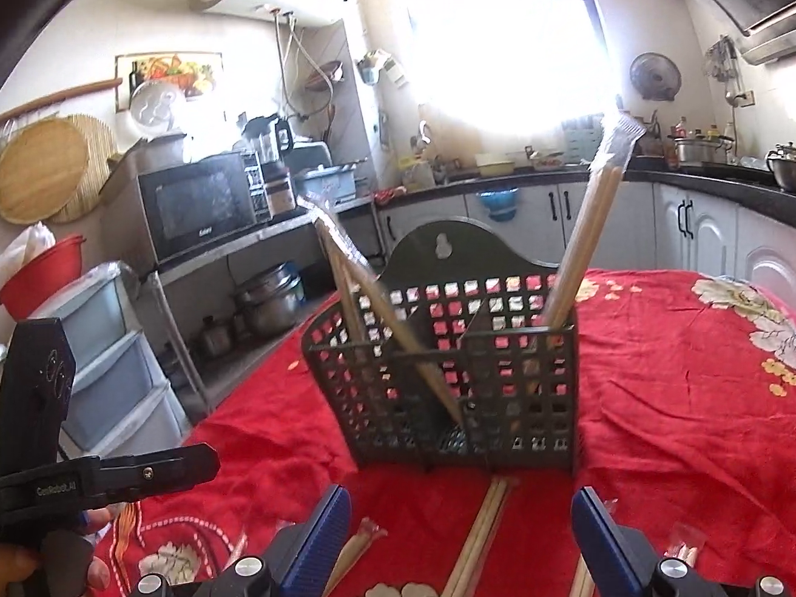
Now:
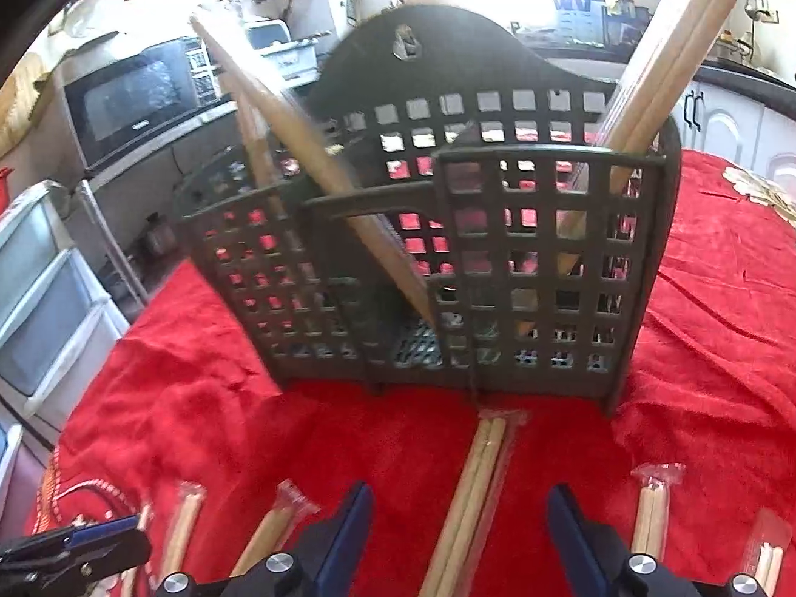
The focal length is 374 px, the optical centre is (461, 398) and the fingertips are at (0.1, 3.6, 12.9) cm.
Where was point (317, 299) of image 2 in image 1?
[392, 408]
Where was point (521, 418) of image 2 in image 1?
[517, 480]
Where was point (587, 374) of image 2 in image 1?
[554, 451]
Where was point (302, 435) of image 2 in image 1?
[377, 493]
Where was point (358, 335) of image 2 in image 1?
[417, 432]
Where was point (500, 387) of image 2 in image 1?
[504, 463]
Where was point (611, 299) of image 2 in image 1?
[559, 405]
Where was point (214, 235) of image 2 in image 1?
[328, 365]
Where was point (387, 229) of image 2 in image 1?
[437, 369]
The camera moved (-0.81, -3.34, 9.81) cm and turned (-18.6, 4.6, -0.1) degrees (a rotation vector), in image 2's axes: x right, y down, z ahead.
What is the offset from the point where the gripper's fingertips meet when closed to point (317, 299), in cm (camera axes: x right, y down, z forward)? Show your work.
Match in image 1: (392, 408)
Lens distortion: too large to triangulate
Depth by eye ≈ 13.6 cm
Right of the camera ≈ -5.7 cm
Down from the camera ≈ -3.9 cm
From the fingertips = (right, down, depth) - fingertips = (-5.7, -3.9, 13.6) - (0.1, 3.6, 12.9) = (-5.8, -7.5, 0.7) cm
Between the fingers? no
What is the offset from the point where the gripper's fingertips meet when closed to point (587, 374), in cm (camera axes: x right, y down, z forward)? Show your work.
Match in image 1: (554, 451)
Lens distortion: small
Without the rotation = (554, 451) rotated by (18.6, -4.6, 0.1) degrees = (523, 329)
Disparity in x = 523 - 587 = -64 px
Pixels from centre = 523 - 461 = 62 px
Depth = (focal length · move right - pixels from centre · move ahead) / disparity = (374 · (-0.81) - 62 · 9.81) / (-64) = (-302.94 - 608.22) / (-64) = -911.16 / (-64) = 14.2 cm
Right of the camera ≈ 5.0 cm
Down from the camera ≈ -0.9 cm
From the fingertips = (right, down, depth) - fingertips = (5.0, -0.9, 14.2) - (0.1, 3.6, 12.9) = (4.9, -4.5, 1.3) cm
Between the fingers? no
